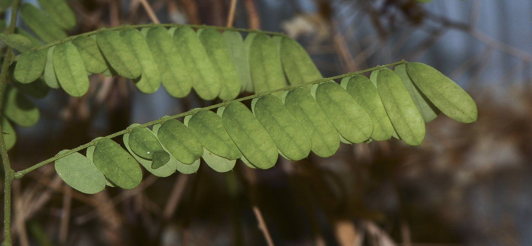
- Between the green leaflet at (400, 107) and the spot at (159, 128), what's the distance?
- Roughly 6.7 centimeters
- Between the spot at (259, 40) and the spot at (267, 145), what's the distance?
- Roughly 5.1 centimeters
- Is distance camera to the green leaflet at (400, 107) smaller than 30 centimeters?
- Yes
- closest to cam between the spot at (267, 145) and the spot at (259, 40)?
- The spot at (267, 145)
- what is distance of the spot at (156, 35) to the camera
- Roughly 16.1 centimeters
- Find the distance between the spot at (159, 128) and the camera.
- Roughly 14.0 centimeters
